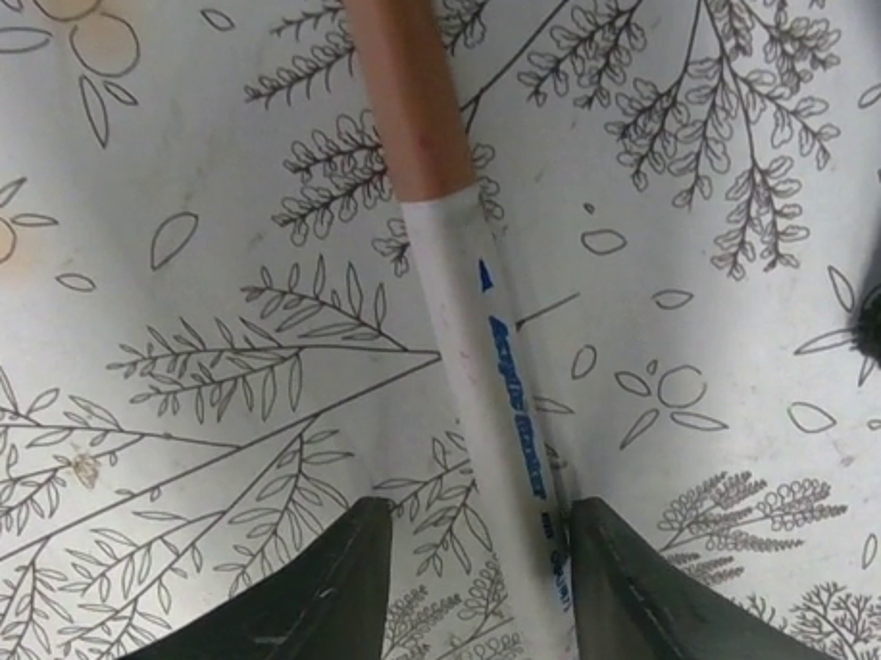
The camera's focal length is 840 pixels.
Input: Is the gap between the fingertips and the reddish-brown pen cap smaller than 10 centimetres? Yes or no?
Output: yes
